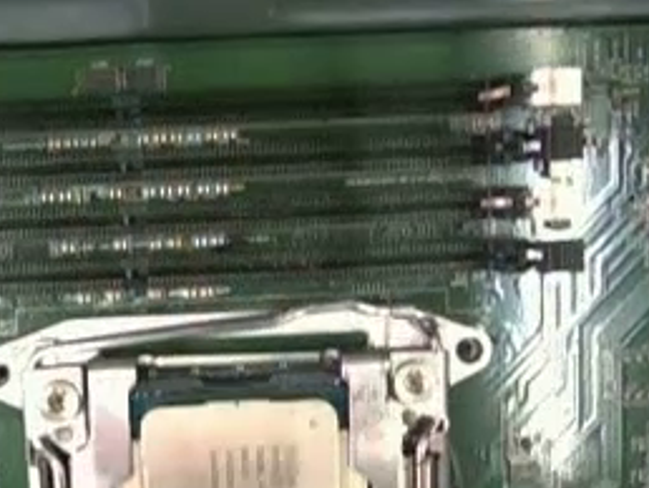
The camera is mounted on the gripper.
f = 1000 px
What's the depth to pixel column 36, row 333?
19.3 centimeters.
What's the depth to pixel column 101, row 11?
17.7 centimeters.
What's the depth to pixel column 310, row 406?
19.4 centimeters.
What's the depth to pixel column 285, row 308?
19.8 centimeters.
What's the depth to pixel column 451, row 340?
20.4 centimeters.
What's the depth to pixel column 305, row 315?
19.9 centimeters.
